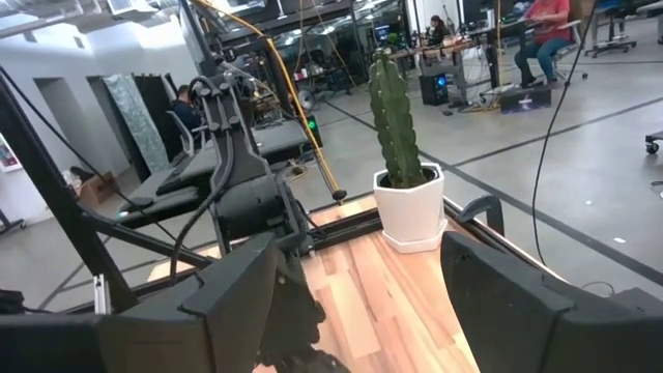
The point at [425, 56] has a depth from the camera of 5.36 m.
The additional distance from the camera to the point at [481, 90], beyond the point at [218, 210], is 4.48 m.
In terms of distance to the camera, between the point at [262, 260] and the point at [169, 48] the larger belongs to the point at [169, 48].
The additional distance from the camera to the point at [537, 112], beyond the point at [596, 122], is 0.73 m.
